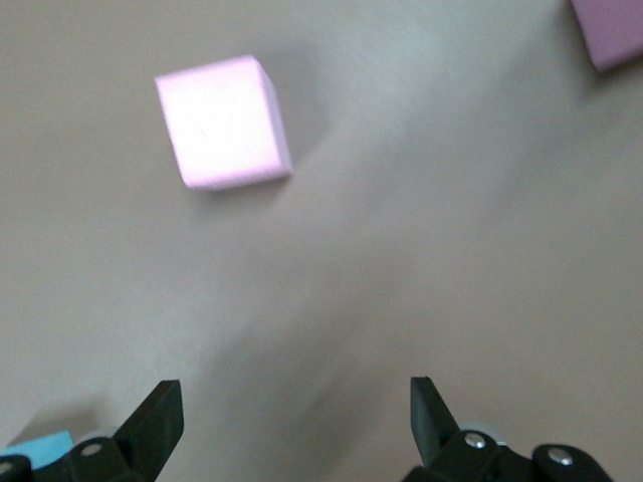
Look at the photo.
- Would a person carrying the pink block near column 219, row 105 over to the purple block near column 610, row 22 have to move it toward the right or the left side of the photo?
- Right.
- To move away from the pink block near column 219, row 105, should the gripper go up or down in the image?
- Down.
